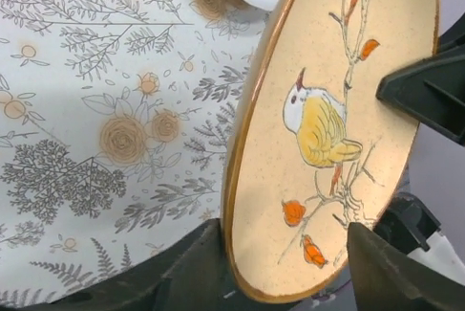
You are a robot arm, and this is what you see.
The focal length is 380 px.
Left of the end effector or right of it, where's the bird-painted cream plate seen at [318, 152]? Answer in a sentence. For the bird-painted cream plate seen at [318, 152], it's right.
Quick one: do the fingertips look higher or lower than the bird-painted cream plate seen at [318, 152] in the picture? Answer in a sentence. In the picture, the fingertips appear lower than the bird-painted cream plate seen at [318, 152].
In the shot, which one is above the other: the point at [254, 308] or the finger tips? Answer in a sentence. The finger tips appear above the point at [254, 308] in the shot.
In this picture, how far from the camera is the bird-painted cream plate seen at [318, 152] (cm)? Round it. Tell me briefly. Approximately 20 centimeters.
